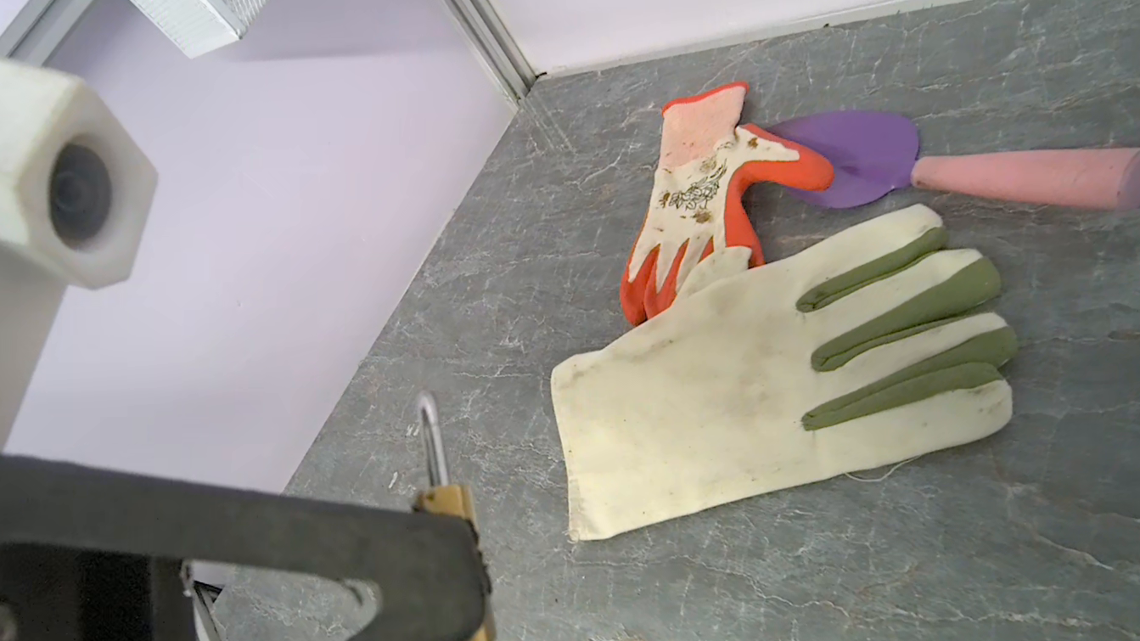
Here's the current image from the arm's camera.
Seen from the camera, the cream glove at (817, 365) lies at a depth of 32.6 cm.
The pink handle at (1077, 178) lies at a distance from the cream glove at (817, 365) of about 13.3 cm.
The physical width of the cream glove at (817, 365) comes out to 14.9 cm.
